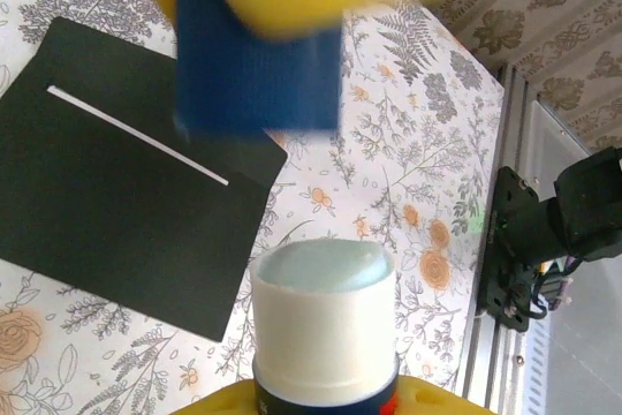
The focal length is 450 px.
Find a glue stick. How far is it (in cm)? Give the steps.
Location: (325, 366)
Edge pixels: (255, 380), (396, 376)
Span in the image = √((396 - 255)² + (380 - 376)²) = 141 px
True span ≈ 2.3 cm
Distance = focal length · true span / span in the image = 450 · 2.3 / 141 = 7.3 cm
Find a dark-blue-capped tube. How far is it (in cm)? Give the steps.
Location: (242, 83)
Edge pixels: (177, 48), (340, 53)
Span in the image = √((340 - 177)² + (53 - 48)²) = 163 px
True span ≈ 2.2 cm
Distance = focal length · true span / span in the image = 450 · 2.2 / 163 = 6.1 cm
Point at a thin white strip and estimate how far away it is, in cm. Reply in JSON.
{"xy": [53, 90], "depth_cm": 27.8}
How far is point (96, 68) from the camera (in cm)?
29.8
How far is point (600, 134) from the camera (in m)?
0.706
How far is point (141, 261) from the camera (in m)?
0.276
